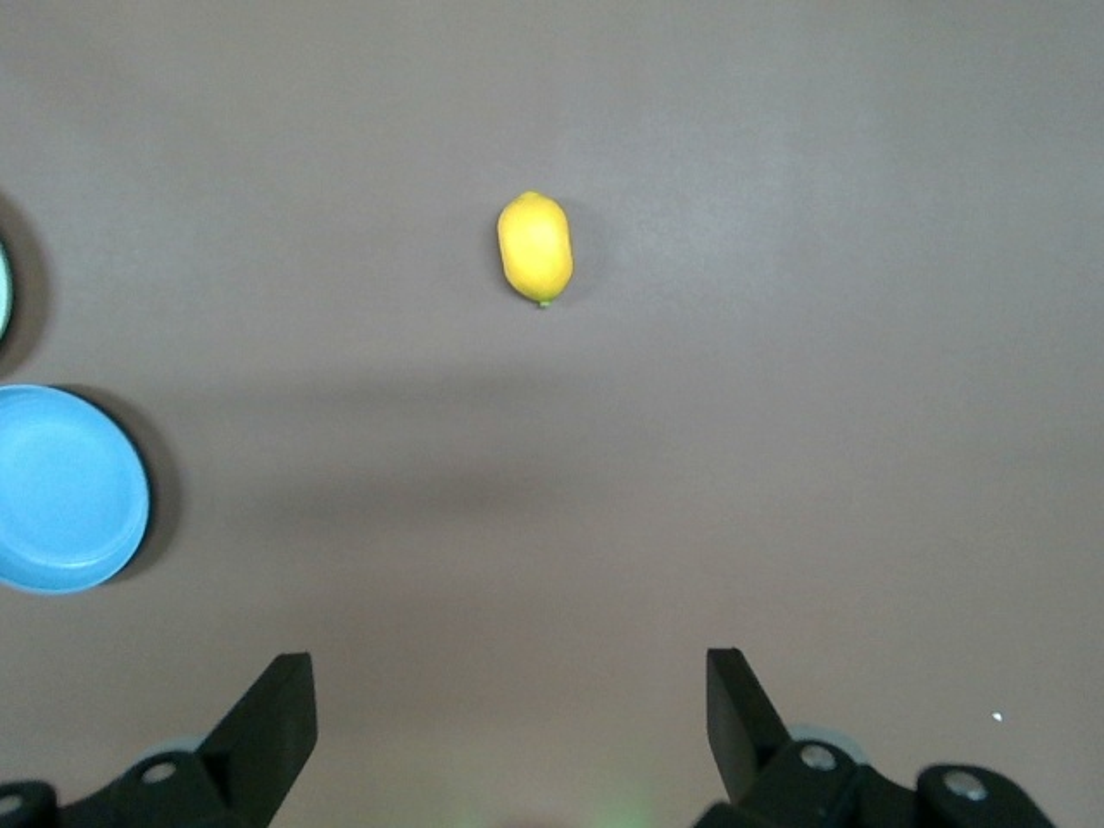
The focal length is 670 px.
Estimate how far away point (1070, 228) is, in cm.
57.4
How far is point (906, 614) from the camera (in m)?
0.642
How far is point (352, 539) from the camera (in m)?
0.639
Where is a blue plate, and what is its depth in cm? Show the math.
Location: (75, 487)
Edge pixels: (75, 395), (75, 590)
Size in pixels = 590 - 395 = 195 px
Real size: about 18.7 cm
Depth = focal length * real size / size in pixels = 670 * 18.7 / 195 = 64.3 cm
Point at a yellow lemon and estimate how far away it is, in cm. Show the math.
Location: (535, 237)
Edge pixels: (528, 192), (542, 306)
Size in pixels = sqrt((542 - 528)^2 + (306 - 192)^2) = 115 px
Real size: about 9.4 cm
Depth = focal length * real size / size in pixels = 670 * 9.4 / 115 = 54.8 cm
